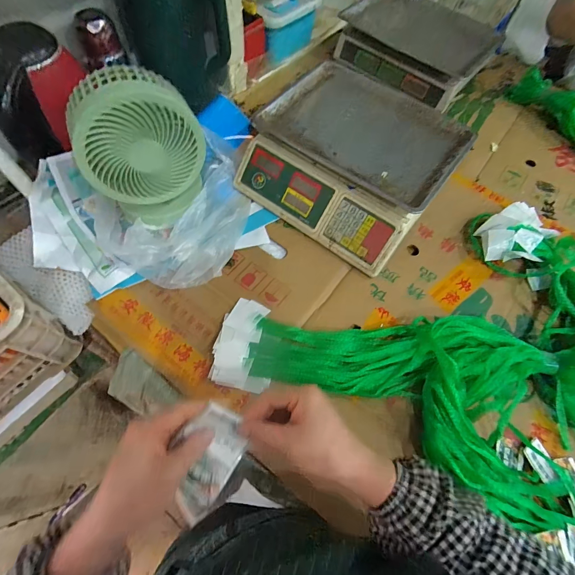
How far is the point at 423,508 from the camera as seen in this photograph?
0.262 metres

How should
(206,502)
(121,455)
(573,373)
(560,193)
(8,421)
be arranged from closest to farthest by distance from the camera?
1. (121,455)
2. (206,502)
3. (573,373)
4. (8,421)
5. (560,193)

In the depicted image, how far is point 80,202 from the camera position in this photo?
0.571 m

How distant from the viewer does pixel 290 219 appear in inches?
23.48

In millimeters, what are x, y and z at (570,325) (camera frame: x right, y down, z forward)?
(457, 61, 519)

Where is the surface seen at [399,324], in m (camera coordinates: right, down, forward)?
(0.183, 0.060, 0.525)

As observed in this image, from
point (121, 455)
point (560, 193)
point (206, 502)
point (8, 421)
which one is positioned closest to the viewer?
point (121, 455)

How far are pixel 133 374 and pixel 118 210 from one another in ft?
1.015

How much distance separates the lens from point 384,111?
616 mm

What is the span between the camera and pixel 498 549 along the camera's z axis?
0.253 metres

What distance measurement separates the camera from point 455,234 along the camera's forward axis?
2.013ft

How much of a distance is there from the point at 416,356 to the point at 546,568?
24.6 cm

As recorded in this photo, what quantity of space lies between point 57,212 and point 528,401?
82.2 cm

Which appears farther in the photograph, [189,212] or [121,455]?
[189,212]

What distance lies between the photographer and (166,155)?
47.5cm

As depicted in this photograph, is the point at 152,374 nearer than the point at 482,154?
Yes

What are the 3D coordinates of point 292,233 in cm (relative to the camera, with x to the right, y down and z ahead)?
(1.0, -10.1, 59.8)

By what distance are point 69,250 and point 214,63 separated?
1.546 ft

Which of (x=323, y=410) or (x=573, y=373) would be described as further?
(x=573, y=373)

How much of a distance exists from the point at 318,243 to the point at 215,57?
0.446 m

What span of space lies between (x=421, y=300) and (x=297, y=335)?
0.228 metres

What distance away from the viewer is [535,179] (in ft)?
2.242

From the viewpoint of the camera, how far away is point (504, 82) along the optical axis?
827mm
